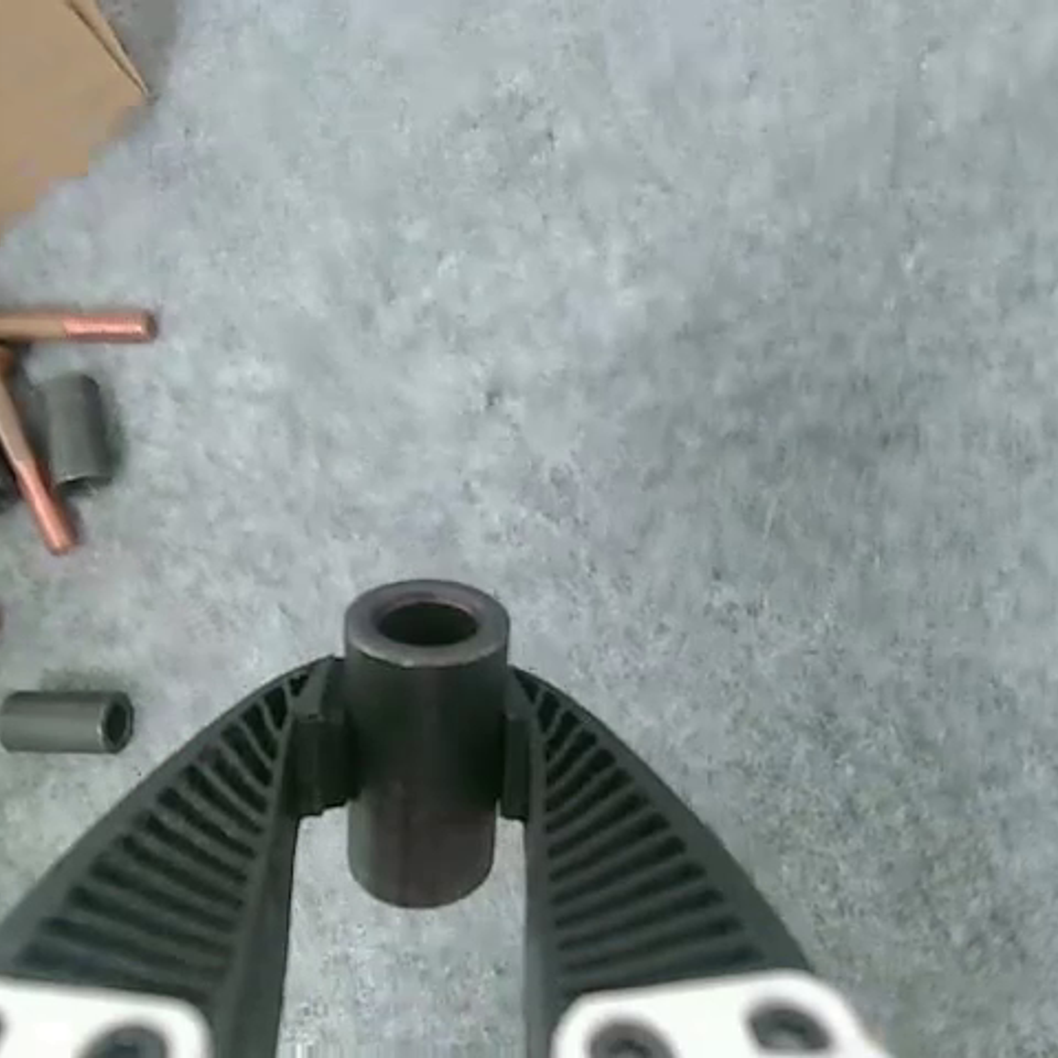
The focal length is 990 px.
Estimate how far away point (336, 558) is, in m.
0.293
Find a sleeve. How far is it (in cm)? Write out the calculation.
Position in the image: (426, 783)
Edges: (423, 580), (423, 907)
Size in pixels = 907 − 580 = 327 px
Physical size ≈ 4.3 cm
Distance from the camera = focal length × physical size / size in pixels = 990 × 4.3 / 327 = 13.0 cm
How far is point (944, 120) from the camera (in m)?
0.283
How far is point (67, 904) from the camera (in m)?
0.086
